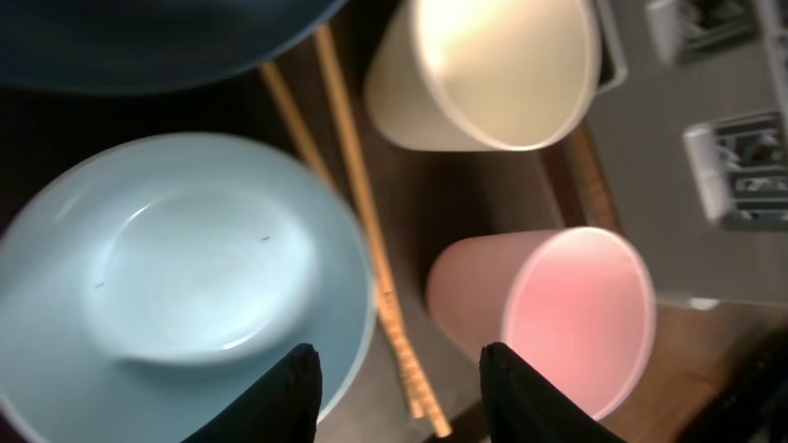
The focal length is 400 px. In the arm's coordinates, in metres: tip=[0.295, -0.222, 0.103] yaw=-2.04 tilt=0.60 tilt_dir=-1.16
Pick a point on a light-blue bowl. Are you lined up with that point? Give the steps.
Light-blue bowl: pixel (185, 262)
Going straight down, the gripper lands at: (311, 293)
Error right in the picture ≈ -0.052 m
Error up in the picture ≈ 0.015 m
Picture right, in the arm's axes = (cos(yaw), sin(yaw)) = (cos(-2.04), sin(-2.04)) = (-0.452, -0.892)
Picture up, in the arm's axes = (-sin(yaw), cos(yaw)) = (0.892, -0.452)
Move = error right × picture right + error up × picture up = -0.052 × (-0.452, -0.892) + 0.015 × (0.892, -0.452) = (0.037, 0.040) m
Goal = tip + move = (0.295, -0.222) + (0.037, 0.040) = (0.332, -0.182) m
Length of the move = √(0.037² + 0.040²) = 0.054 m
Lined up (within 0.02 m)? 0.054 ≥ 0.02, so no
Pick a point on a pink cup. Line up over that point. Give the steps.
Pink cup: pixel (546, 291)
Going straight down, the gripper lands at: (311, 293)
Error right in the picture ≈ 0.105 m
Error up in the picture ≈ 0.001 m
Picture right, in the arm's axes = (cos(yaw), sin(yaw)) = (cos(-2.04), sin(-2.04)) = (-0.452, -0.892)
Picture up, in the arm's axes = (-sin(yaw), cos(yaw)) = (0.892, -0.452)
Move = error right × picture right + error up × picture up = 0.105 × (-0.452, -0.892) + 0.001 × (0.892, -0.452) = (-0.047, -0.094) m
Goal = tip + move = (0.295, -0.222) + (-0.047, -0.094) = (0.248, -0.316) m
Length of the move = √((-0.047)² + (-0.094)²) = 0.105 m
Lined up before the move (within 0.02 m)? 0.105 ≥ 0.02, so no
